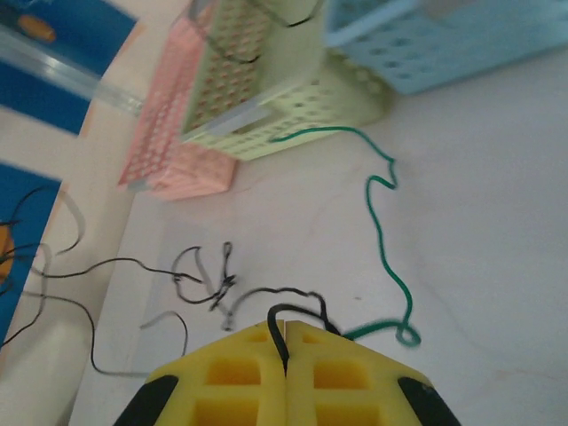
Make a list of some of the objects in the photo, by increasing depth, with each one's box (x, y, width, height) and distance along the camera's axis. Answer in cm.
1. blue plastic basket: [326, 0, 242, 94], 20.0 cm
2. green wire: [271, 126, 151, 221], 20.4 cm
3. light green plastic basket: [182, 0, 204, 161], 22.6 cm
4. pink plastic basket: [119, 12, 117, 188], 56.0 cm

